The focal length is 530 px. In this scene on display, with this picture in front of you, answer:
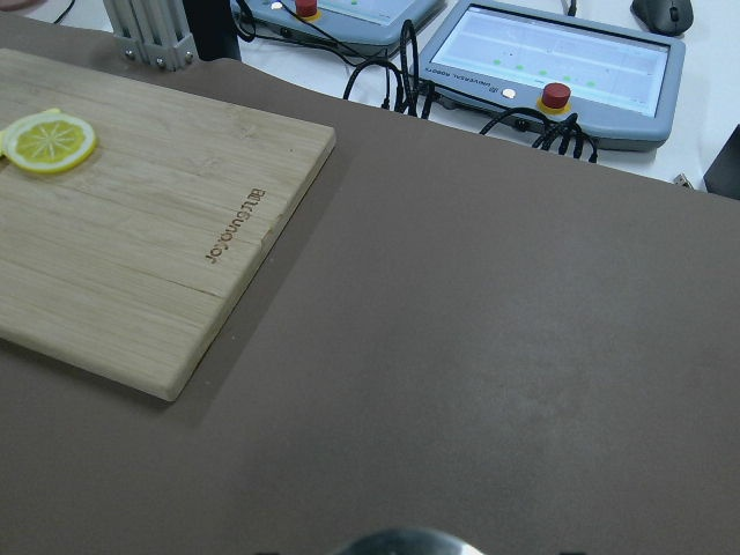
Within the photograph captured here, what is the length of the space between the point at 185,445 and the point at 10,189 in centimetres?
23.4

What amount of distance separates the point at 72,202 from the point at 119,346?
12.8cm

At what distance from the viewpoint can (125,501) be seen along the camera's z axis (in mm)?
265

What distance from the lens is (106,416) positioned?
11.45 inches

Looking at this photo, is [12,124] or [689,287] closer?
[689,287]

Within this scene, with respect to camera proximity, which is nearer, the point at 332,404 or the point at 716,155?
the point at 332,404

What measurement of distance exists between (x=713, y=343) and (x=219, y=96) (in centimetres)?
41.4

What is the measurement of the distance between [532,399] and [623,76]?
0.48m

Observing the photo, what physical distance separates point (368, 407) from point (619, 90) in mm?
501

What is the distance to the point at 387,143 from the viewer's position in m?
0.43

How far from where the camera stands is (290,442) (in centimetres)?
28.4

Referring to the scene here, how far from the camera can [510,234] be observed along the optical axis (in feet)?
1.23

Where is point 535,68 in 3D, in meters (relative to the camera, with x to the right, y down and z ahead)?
(0.193, -0.244, 0.629)

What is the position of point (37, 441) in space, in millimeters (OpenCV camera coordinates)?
(-177, 88, 283)

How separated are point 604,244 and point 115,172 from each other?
1.146ft

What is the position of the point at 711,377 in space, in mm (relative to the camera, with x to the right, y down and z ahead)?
(198, 59, 310)

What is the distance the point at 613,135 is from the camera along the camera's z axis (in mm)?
556

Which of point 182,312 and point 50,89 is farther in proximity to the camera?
point 50,89

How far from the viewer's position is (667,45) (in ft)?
2.15

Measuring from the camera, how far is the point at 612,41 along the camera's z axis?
2.176 ft

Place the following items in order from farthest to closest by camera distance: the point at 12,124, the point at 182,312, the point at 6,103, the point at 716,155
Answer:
the point at 716,155 > the point at 6,103 > the point at 12,124 > the point at 182,312

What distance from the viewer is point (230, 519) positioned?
0.855 feet

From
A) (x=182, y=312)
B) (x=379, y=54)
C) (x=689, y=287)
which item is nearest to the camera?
(x=182, y=312)
